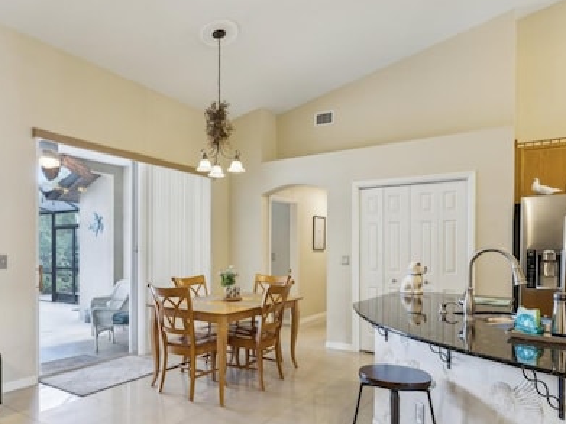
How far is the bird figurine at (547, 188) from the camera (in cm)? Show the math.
Edges: (533, 179), (561, 192)
True span ≈ 29.9 cm
Apparent span = √((561 - 533)² + (192 - 179)²) = 31 px
Focal length ≈ 420 px
Distance from the camera = focal length · true span / apparent span = 420 · 29.9 / 31 = 405.1 cm
